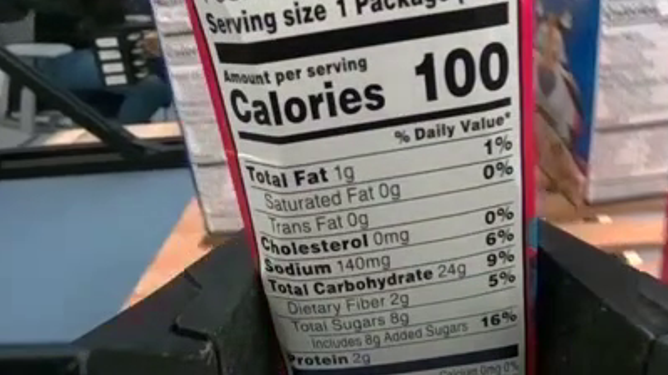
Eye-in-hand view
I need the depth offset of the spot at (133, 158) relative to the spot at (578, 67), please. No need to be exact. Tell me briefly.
About 55 centimeters further away.
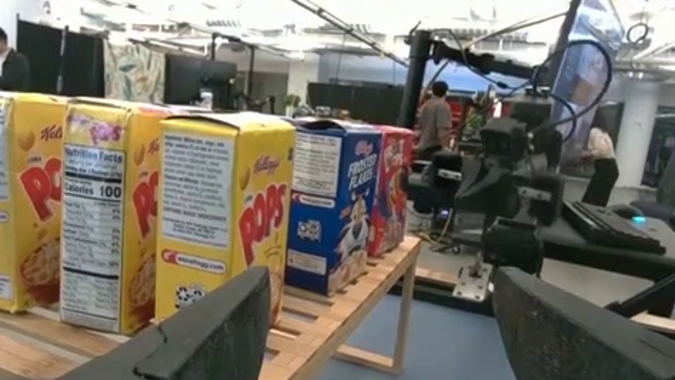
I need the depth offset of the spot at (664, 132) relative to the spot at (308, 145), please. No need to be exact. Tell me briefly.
About 419 centimeters further away.
